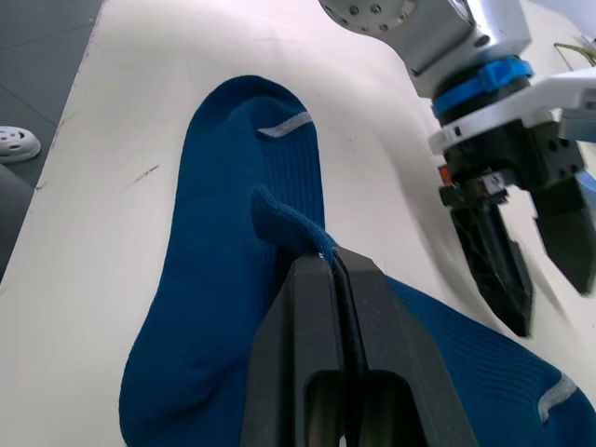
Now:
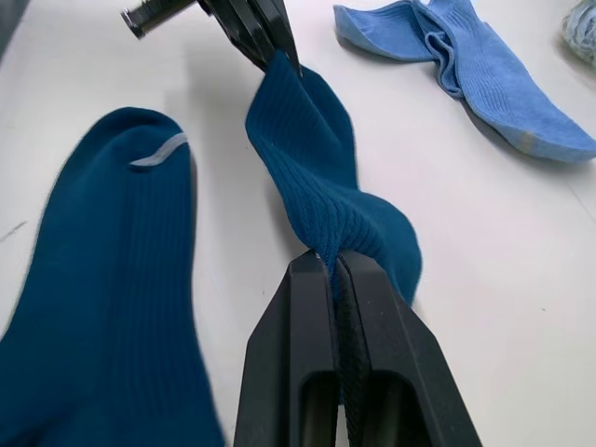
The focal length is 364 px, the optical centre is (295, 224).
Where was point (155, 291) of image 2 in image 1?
hidden
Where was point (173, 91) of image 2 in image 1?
[279, 72]
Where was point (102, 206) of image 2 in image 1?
[241, 165]
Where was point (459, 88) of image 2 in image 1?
hidden
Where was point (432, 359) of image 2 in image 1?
on the gripper
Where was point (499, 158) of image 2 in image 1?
hidden
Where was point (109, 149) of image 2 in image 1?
[241, 112]
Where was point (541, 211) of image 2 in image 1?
hidden
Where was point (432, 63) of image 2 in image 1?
hidden
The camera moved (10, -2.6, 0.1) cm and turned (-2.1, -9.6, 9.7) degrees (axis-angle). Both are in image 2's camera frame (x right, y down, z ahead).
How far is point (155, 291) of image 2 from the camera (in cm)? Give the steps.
Match in image 1: hidden, so can't triangulate
Estimated depth ≈ 17.0 cm
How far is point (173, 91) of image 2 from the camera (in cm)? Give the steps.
Match in image 1: (279, 72)
Lens distortion: small
Corrected for the turn = (279, 72) rotated by (2.1, 9.6, -9.7) degrees = (313, 56)
Disparity in x = 313 - 173 = 140 px
Pixels from centre = 313 - 295 = 18 px
Depth = (focal length · move right - pixels from centre · move ahead) / disparity = (364 · 10 - 18 · 0.1) / 140 = (3640 - 1.8) / 140 = 3638.2 / 140 = 26.0 cm
